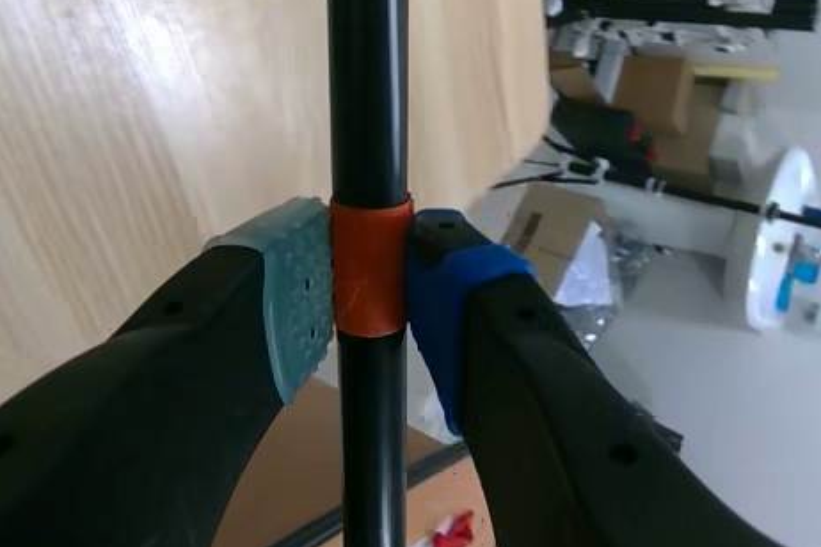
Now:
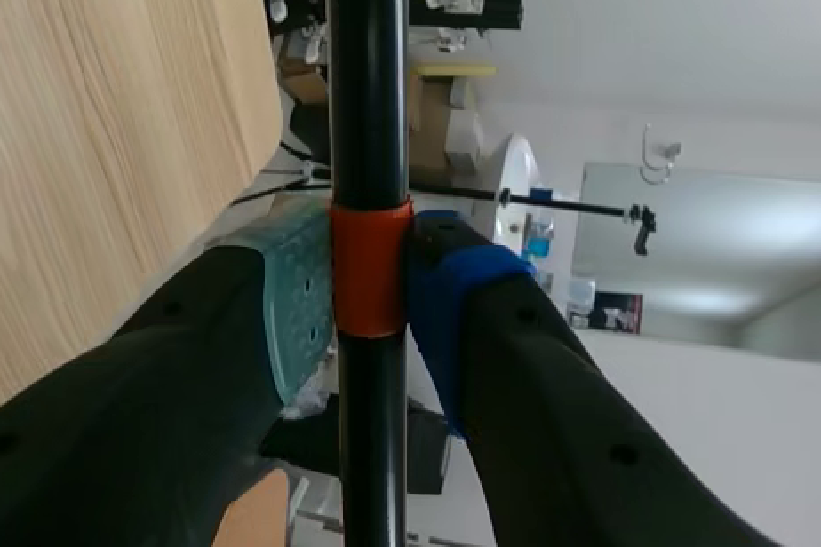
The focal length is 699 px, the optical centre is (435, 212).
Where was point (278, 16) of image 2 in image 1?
[552, 11]
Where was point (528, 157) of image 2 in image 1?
[806, 171]
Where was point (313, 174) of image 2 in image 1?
[569, 168]
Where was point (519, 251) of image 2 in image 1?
[782, 272]
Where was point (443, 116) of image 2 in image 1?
[711, 119]
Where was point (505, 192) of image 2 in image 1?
[772, 207]
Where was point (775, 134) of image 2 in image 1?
out of view
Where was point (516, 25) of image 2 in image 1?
[808, 27]
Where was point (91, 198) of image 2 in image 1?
hidden
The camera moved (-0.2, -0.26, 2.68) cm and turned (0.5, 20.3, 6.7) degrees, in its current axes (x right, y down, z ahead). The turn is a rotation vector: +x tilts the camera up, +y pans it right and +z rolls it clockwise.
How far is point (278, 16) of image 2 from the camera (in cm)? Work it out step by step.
Same point in image 1: (552, 11)
Lens distortion: small
Corrected for the turn = (552, 11) rotated by (-0.5, -20.3, -6.7) degrees = (278, 18)
Disparity in y = 18 - 16 = 2 px, too small to triangulate
Depth ≈ 177.4 cm
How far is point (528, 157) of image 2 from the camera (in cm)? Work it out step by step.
Same point in image 1: (806, 171)
Lens distortion: small
Corrected for the turn = (806, 171) rotated by (-0.5, -20.3, -6.7) degrees = (523, 156)
Disparity in x = 523 - 528 = -5 px, too small to triangulate
Depth ≈ 230.3 cm
